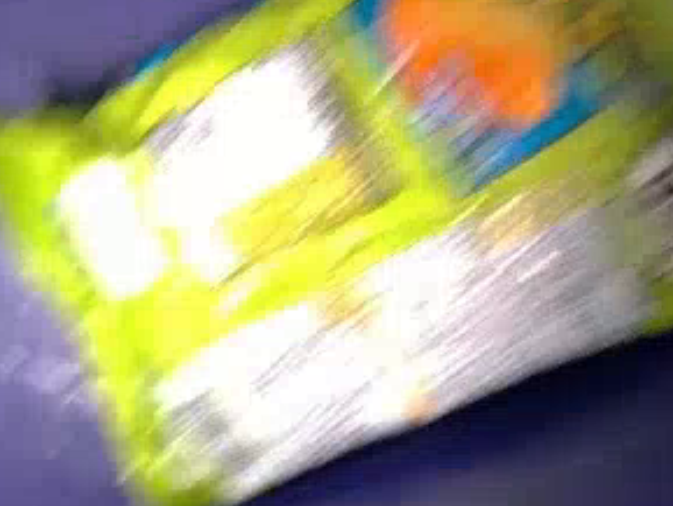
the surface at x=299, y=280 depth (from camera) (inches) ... 11.5
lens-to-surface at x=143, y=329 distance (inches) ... 12.2
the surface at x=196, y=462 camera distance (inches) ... 12.7
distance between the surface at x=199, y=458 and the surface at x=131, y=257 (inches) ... 2.9
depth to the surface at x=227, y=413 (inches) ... 12.3
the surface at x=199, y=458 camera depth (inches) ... 12.7
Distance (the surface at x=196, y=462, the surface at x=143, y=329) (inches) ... 2.0
